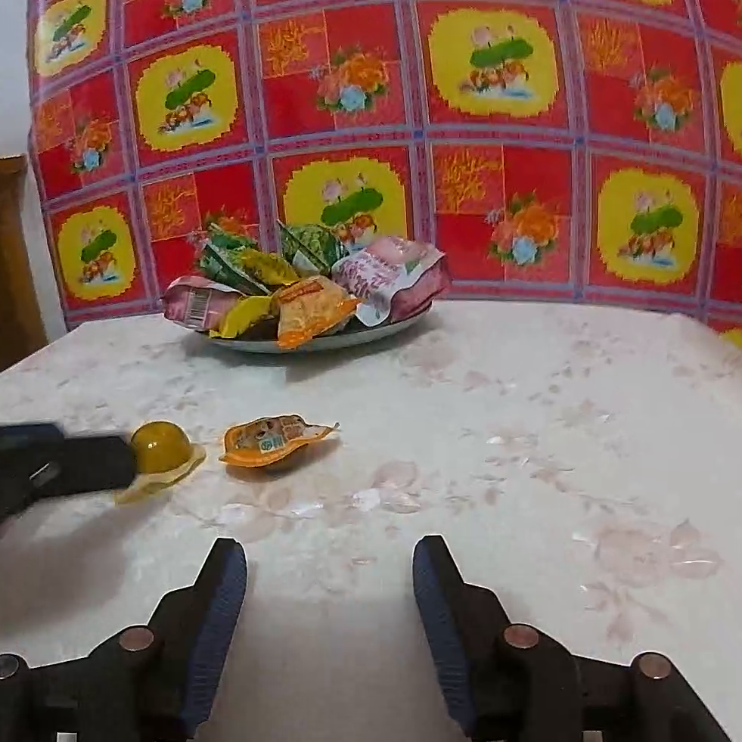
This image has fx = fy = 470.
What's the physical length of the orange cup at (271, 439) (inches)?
About 1.6 in

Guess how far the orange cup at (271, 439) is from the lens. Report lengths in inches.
About 6.8 in

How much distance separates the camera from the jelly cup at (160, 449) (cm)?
About 18.1 cm

